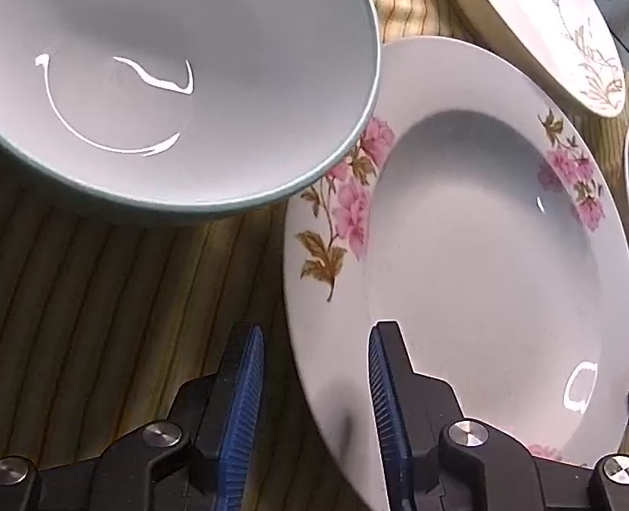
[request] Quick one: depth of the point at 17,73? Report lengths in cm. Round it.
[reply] Close to 10cm.
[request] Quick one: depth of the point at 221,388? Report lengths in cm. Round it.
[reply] Close to 10cm.
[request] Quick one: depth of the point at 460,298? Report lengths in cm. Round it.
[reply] Close to 19cm.
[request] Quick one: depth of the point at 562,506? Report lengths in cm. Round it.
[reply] Close to 7cm.
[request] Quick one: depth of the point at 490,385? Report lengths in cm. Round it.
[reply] Close to 19cm.
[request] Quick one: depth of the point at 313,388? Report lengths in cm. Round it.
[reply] Close to 13cm.
